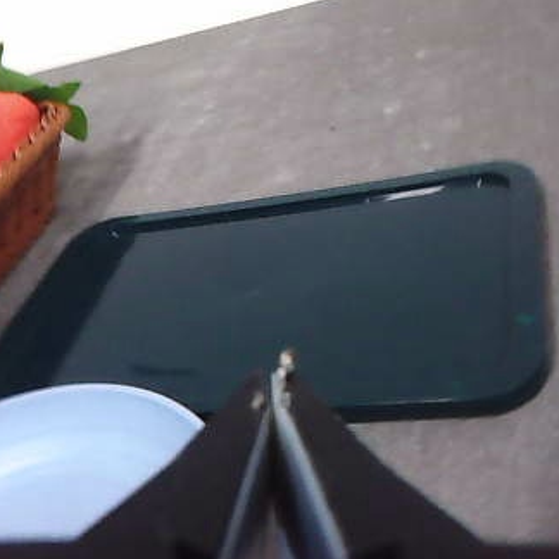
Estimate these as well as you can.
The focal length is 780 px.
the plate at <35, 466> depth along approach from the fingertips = 161 mm
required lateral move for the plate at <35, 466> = left
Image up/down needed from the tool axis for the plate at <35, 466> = down
